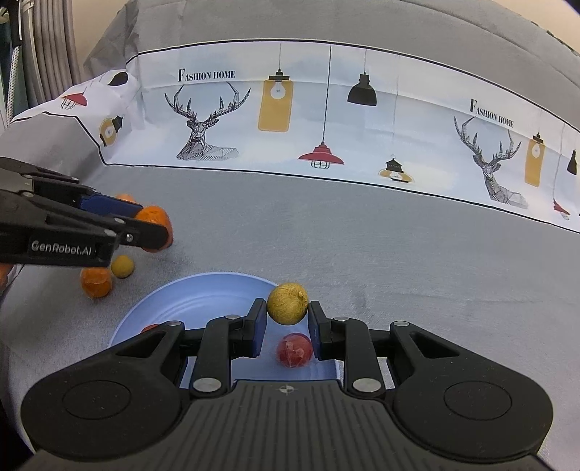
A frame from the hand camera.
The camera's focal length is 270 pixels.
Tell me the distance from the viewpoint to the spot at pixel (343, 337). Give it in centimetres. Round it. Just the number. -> 10
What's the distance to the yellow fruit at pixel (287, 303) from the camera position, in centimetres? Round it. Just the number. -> 14
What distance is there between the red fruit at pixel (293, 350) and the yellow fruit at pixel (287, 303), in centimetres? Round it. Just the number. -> 8
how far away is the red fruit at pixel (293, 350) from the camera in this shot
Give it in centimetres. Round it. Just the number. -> 20
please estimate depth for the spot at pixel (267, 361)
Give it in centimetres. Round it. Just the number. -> 22
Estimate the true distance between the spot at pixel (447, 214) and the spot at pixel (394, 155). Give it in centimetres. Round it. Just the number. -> 16
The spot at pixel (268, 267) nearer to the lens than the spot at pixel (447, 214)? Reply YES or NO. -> YES
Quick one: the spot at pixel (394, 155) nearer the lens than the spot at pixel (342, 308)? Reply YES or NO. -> NO
